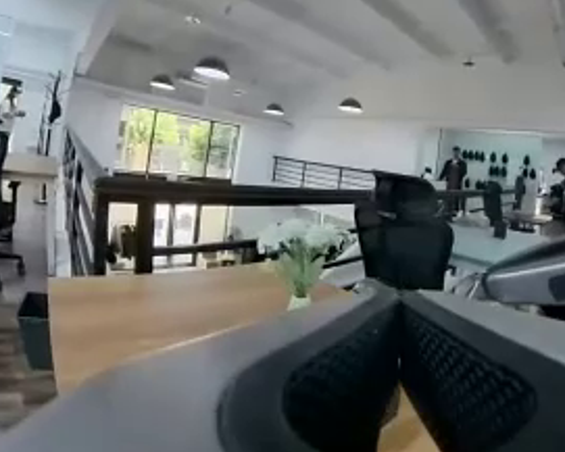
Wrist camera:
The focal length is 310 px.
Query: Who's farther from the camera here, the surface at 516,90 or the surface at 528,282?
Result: The surface at 516,90.
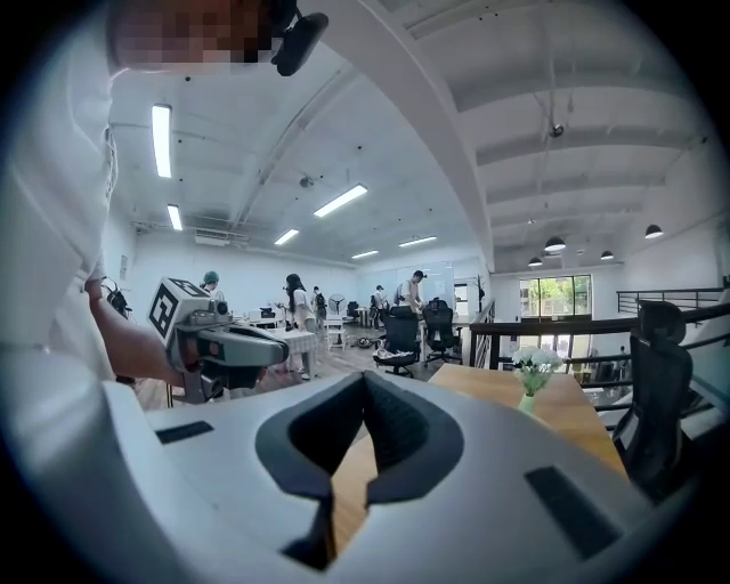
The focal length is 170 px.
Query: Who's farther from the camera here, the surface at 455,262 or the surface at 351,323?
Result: The surface at 351,323.
